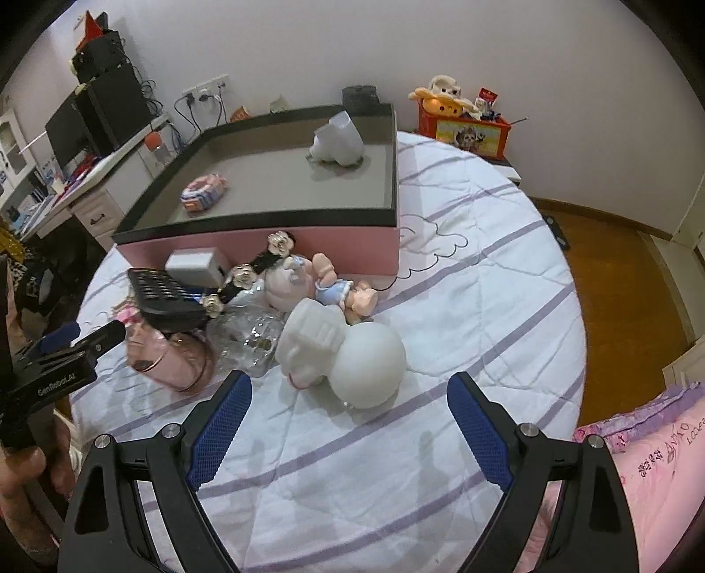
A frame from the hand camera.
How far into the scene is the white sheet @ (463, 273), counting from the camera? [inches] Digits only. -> 7.6
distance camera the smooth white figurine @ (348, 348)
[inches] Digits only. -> 5.2
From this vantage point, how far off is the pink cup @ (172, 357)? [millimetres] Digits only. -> 141
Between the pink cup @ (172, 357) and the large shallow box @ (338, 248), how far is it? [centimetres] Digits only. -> 13.2
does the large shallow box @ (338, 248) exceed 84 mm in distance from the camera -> Yes
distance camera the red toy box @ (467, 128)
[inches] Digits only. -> 29.7
